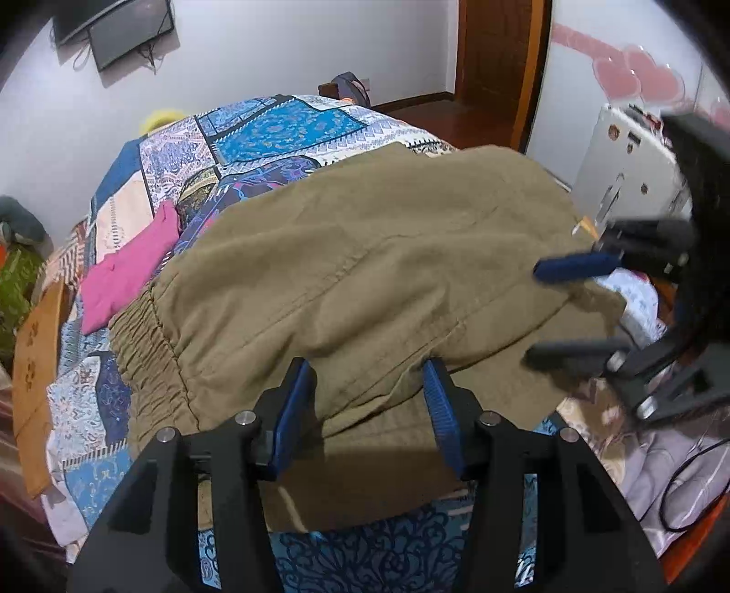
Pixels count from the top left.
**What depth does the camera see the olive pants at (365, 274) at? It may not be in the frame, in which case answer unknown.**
141 millimeters

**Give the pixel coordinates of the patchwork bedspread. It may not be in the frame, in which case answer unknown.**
(283, 123)

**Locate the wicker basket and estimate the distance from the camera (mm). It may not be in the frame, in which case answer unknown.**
unknown

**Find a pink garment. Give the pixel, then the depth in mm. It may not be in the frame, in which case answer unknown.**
(132, 269), 330 millimeters

